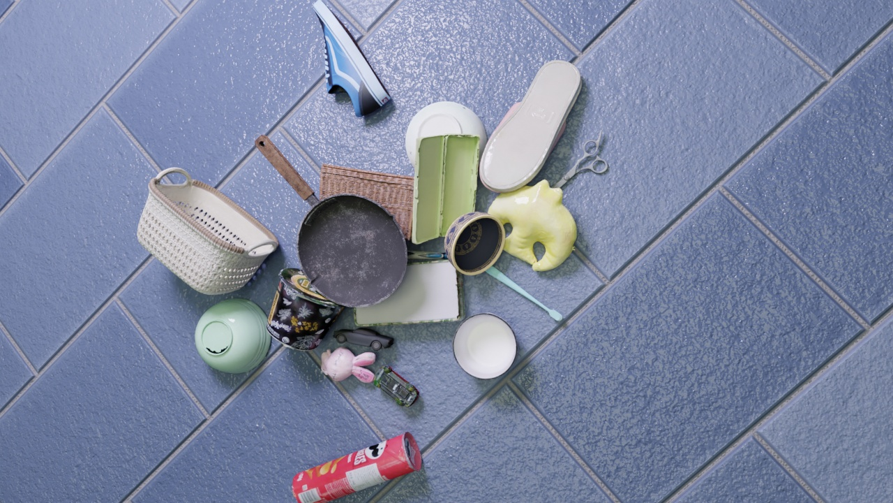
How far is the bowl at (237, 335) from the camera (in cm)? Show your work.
Edges: (194, 336), (271, 336)
Physical span across the line of sight: about 14.9 cm
Apparent span = 271 - 194 = 77 px
Focal length: about 640 px
Depth = focal length * physical span / apparent span = 640 * 14.9 / 77 = 123.8 cm
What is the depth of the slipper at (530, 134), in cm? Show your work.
Edges: (575, 66), (488, 189)
Physical span across the line of sight: about 26.9 cm
Apparent span = sqrt((575 - 488)^2 + (189 - 66)^2) = 151 px
Depth = focal length * physical span / apparent span = 640 * 26.9 / 151 = 114.0 cm
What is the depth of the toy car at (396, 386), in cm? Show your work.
Edges: (378, 373), (415, 401)
Physical span across the line of sight: about 8.6 cm
Apparent span = sqrt((415 - 378)^2 + (401 - 373)^2) = 46 px
Depth = focal length * physical span / apparent span = 640 * 8.6 / 46 = 119.7 cm
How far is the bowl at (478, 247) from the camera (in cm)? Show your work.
Edges: (475, 211), (475, 275)
Physical span across the line of sight: about 11.2 cm
Apparent span = 275 - 211 = 64 px
Depth = focal length * physical span / apparent span = 640 * 11.2 / 64 = 112.0 cm
